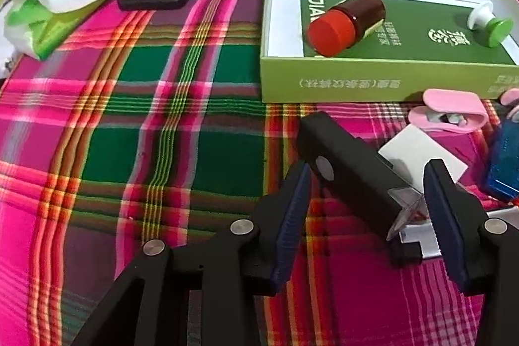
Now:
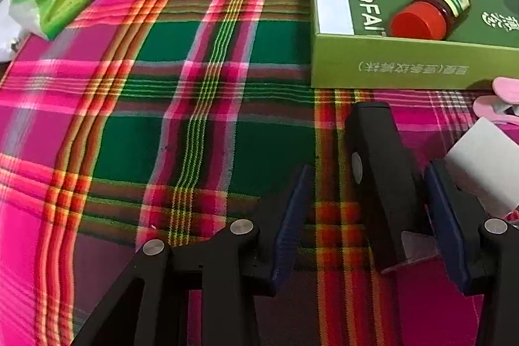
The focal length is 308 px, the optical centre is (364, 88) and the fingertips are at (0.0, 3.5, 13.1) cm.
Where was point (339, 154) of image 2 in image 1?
[284, 158]
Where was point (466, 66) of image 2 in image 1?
[399, 80]
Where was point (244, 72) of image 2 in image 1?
[208, 90]
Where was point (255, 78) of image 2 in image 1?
[217, 95]
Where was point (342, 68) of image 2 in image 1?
[287, 86]
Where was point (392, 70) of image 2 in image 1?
[329, 86]
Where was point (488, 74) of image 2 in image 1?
[422, 86]
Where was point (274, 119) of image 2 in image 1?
[232, 129]
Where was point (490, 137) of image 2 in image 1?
[415, 141]
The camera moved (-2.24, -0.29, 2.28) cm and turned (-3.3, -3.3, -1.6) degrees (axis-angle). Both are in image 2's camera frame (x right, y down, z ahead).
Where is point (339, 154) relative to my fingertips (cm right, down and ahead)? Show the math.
Same point in image 1: (284, 158)
Lens distortion: too large to triangulate
Depth ≈ 13.4 cm
Right of the camera = (x - centre x) × depth / focal length = (339 - 364) × 13.4 / 308 = -1.1 cm
Down from the camera = (y - centre y) × depth / focal length = (154 - 88) × 13.4 / 308 = 2.9 cm
Offset = (right, down, depth) - fingertips = (-1.1, 2.9, 13.4) - (0.0, 3.5, 13.1) = (-1.1, -0.6, 0.3) cm
Would closing now pinch that exact spot? yes
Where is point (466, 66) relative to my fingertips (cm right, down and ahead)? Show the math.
Same point in image 1: (399, 80)
Lens distortion: too large to triangulate
Depth ≈ 15.3 cm
Right of the camera ≈ 5.3 cm
Down from the camera ≈ -1.1 cm
Offset = (right, down, depth) - fingertips = (5.3, -1.1, 15.3) - (0.0, 3.5, 13.1) = (5.3, -4.6, 2.2) cm
Would closing now pinch that exact spot? no
